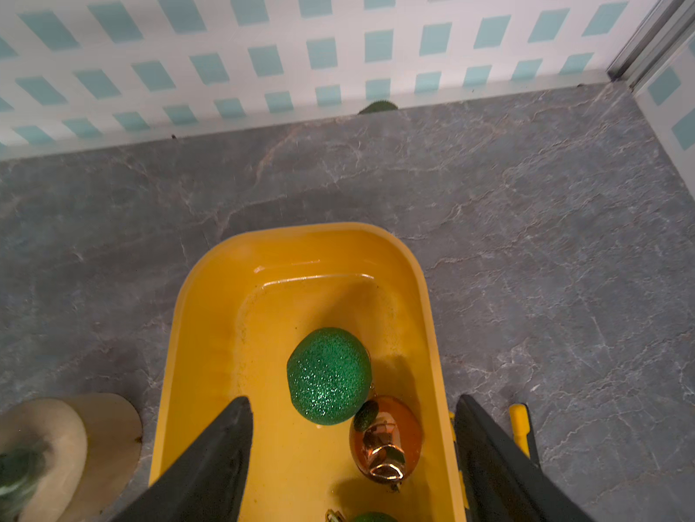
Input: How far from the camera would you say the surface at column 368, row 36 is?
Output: About 11.7 inches.
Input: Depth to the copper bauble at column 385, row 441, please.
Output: Its depth is about 7.2 inches.
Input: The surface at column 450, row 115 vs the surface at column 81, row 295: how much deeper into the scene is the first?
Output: Around 1.7 inches, I think.
